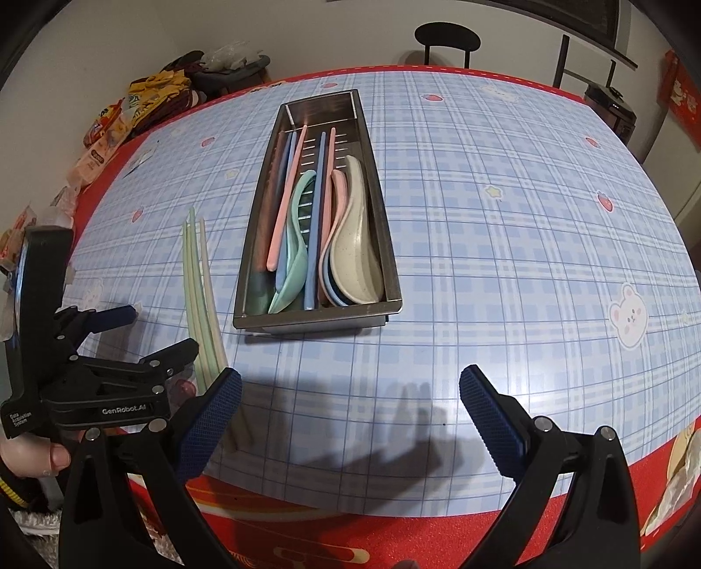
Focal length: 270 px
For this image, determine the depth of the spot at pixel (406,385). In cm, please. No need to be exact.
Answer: 16 centimetres
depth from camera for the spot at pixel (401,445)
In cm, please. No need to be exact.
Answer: 14 centimetres
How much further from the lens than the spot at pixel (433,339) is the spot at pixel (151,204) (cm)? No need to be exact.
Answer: 13 centimetres
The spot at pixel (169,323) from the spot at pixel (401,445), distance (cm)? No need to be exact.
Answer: 21 centimetres
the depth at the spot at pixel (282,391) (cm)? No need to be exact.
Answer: 17 centimetres
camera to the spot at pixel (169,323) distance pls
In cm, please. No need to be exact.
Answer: 20 centimetres
